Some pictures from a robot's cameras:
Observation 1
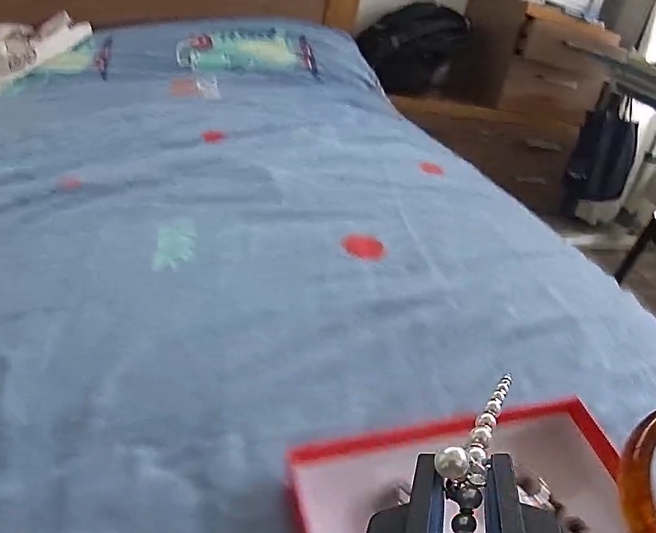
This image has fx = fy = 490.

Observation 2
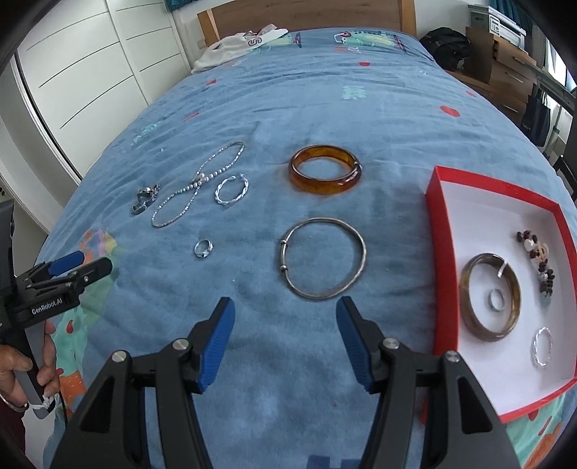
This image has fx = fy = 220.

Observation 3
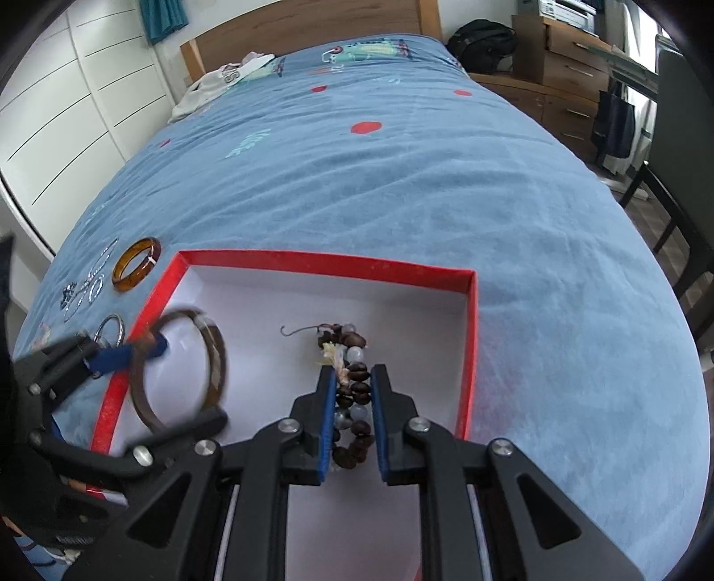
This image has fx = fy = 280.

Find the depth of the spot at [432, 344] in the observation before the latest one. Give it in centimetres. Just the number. 11.5
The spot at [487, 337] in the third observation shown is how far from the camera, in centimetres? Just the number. 13.0
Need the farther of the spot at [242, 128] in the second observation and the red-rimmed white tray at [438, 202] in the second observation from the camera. spot at [242, 128] in the second observation
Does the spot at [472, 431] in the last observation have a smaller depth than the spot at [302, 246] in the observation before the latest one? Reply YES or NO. YES
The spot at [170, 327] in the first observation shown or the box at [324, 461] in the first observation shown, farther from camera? spot at [170, 327] in the first observation shown
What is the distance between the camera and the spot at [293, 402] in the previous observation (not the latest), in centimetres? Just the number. 11.8
